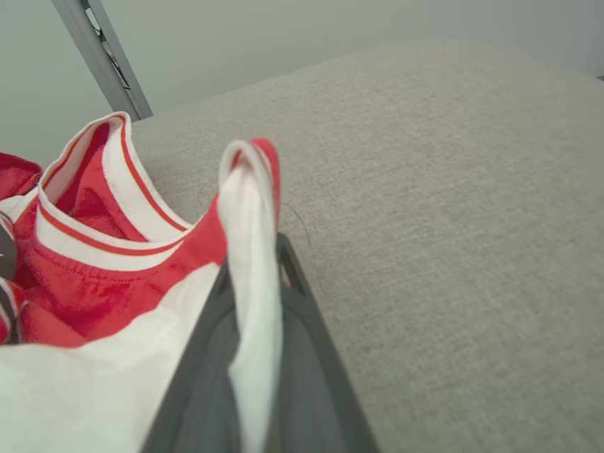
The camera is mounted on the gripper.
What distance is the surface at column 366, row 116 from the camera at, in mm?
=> 247
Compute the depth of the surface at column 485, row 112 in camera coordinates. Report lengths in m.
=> 0.228
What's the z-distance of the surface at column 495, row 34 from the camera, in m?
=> 0.676
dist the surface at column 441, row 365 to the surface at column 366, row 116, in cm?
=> 17.6
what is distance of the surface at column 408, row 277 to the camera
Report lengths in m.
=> 0.148
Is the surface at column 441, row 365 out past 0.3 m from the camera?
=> nope
